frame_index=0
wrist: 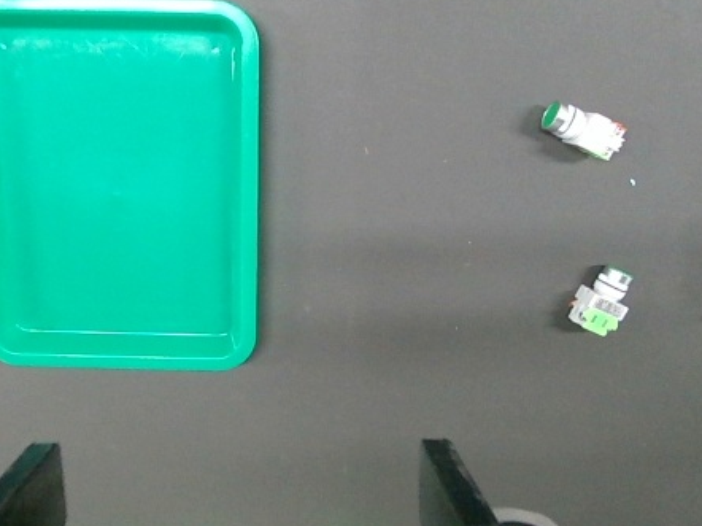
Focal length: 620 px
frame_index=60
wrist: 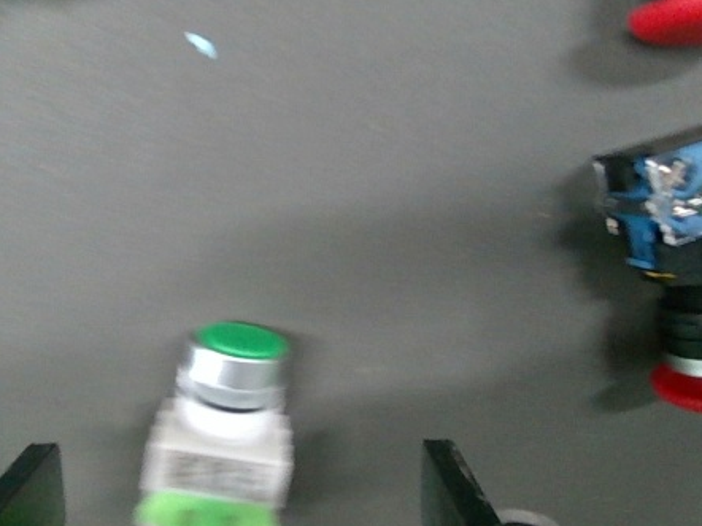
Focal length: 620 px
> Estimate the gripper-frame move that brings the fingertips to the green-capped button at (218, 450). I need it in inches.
0.3 inches to the left; 0.3 inches up; 0.1 inches forward
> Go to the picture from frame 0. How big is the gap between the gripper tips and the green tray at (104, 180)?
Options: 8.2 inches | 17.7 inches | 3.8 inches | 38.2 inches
17.7 inches
